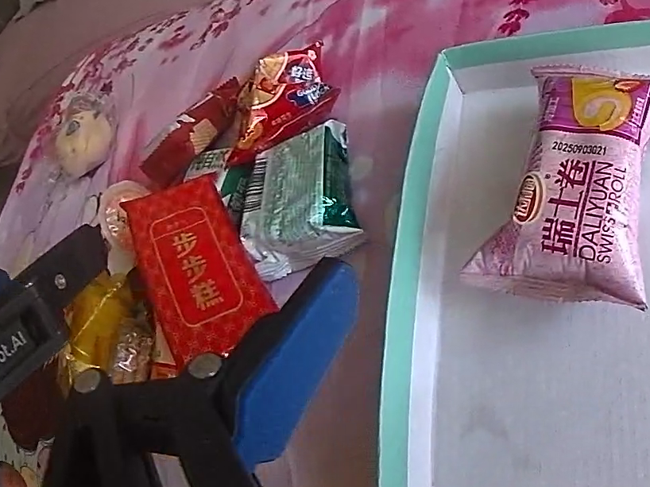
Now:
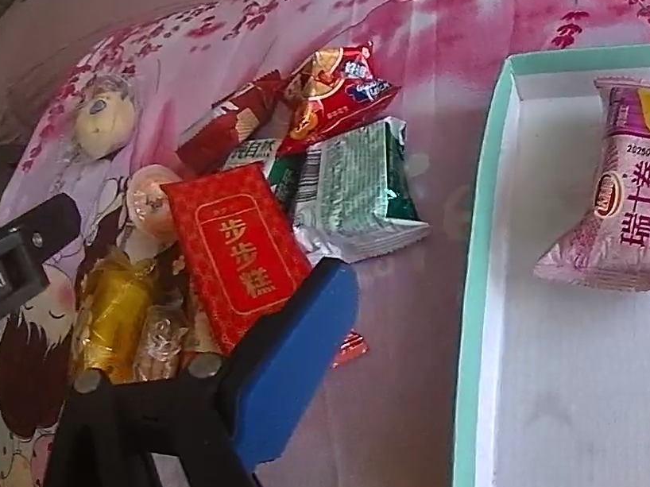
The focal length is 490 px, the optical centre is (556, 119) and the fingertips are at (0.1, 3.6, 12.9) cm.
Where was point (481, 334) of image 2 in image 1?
[410, 344]
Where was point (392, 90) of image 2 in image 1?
[333, 92]
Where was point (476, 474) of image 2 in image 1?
[408, 486]
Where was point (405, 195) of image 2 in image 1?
[345, 201]
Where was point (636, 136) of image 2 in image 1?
[564, 131]
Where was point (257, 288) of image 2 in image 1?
[206, 300]
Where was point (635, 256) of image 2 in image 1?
[559, 264]
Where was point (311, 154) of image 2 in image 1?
[259, 163]
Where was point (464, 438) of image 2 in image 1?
[391, 450]
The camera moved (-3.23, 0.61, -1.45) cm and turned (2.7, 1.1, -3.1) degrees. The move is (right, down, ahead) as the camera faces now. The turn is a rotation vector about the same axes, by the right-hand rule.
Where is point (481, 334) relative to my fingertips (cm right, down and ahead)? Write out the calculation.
Match in image 1: (410, 344)
Lens distortion: too large to triangulate
Depth by eye ~ 16.3 cm
Right of the camera ~ -2.7 cm
Down from the camera ~ 7.7 cm
Offset = (right, down, depth) - fingertips = (-2.7, 7.7, 16.3) - (0.1, 3.6, 12.9) = (-2.8, 4.1, 3.4) cm
Between the fingers? no
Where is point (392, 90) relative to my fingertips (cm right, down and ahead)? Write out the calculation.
Match in image 1: (333, 92)
Lens distortion: too large to triangulate
Depth by eye ~ 24.0 cm
Right of the camera ~ -8.4 cm
Down from the camera ~ -1.5 cm
Offset = (right, down, depth) - fingertips = (-8.4, -1.5, 24.0) - (0.1, 3.6, 12.9) = (-8.5, -5.1, 11.1) cm
Between the fingers? no
